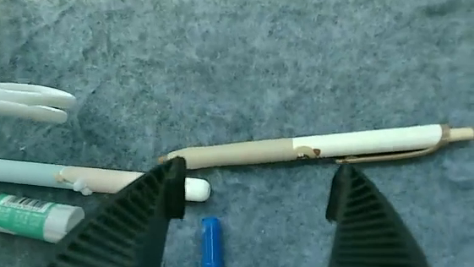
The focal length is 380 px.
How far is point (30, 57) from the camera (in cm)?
21.6
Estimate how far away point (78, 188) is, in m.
0.200
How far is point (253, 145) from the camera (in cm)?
18.3
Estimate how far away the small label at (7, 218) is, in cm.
19.5
